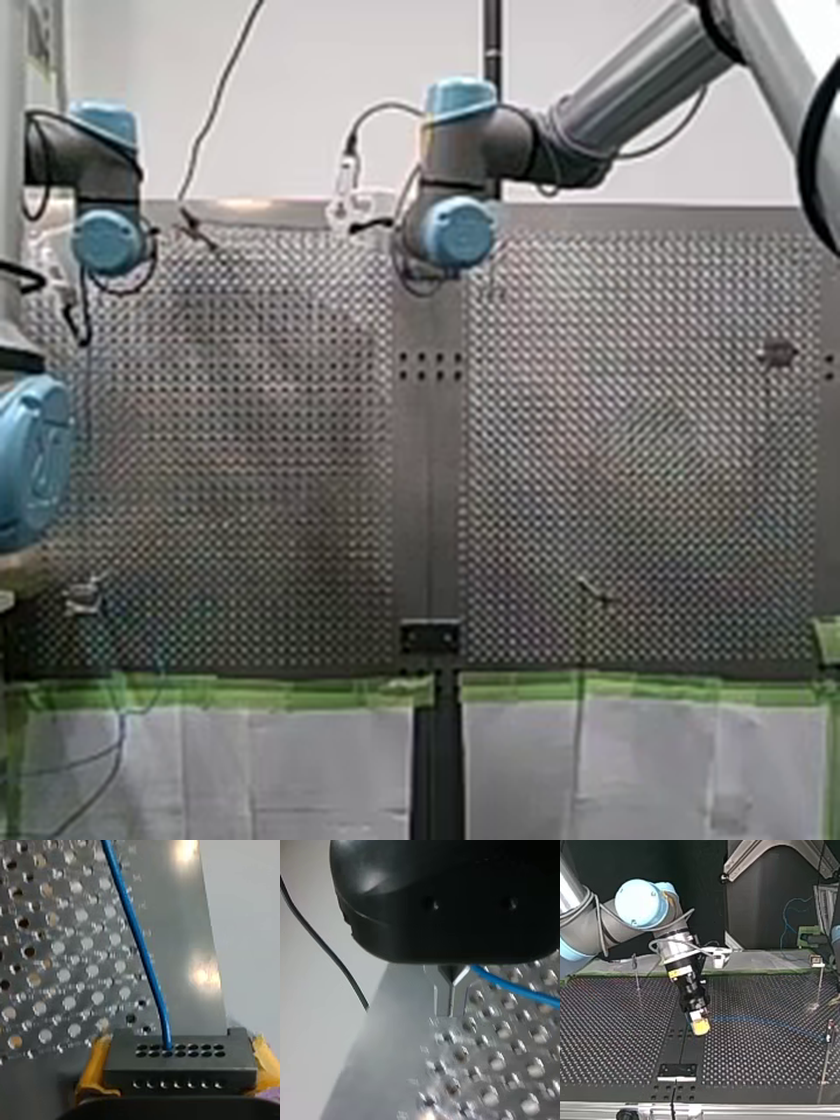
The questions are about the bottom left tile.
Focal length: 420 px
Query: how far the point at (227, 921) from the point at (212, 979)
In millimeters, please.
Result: Roughly 56 millimeters.
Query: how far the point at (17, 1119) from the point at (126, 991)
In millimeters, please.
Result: Roughly 116 millimeters.
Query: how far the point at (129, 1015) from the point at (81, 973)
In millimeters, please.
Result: Roughly 46 millimeters.
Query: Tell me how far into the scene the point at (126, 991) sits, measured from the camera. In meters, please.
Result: Roughly 0.303 meters from the viewpoint.
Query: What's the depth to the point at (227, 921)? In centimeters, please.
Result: About 33.7 centimeters from the camera.
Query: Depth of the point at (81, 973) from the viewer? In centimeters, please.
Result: The point at (81, 973) sits about 29.8 centimeters away.
